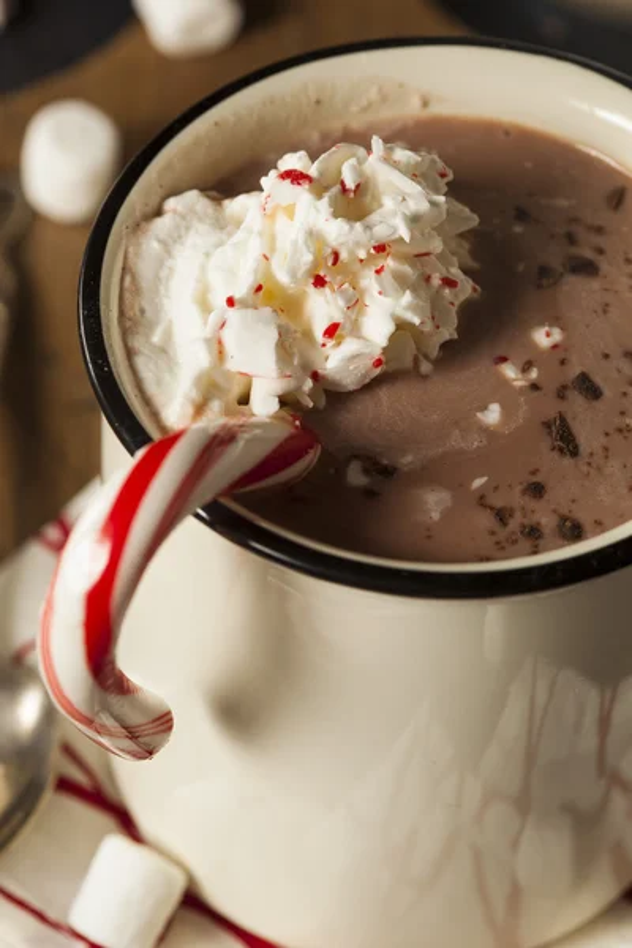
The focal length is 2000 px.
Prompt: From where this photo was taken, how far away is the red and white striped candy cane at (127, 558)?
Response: Estimated at 9 in.

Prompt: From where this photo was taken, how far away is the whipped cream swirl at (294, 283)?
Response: Estimated at 10 in.

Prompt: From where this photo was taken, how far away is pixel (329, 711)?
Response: Estimated at 11 in.

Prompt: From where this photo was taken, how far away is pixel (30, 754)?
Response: Estimated at 13 in.

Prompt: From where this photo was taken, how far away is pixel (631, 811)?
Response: Estimated at 12 in.

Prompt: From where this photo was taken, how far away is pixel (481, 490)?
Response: Estimated at 10 in.

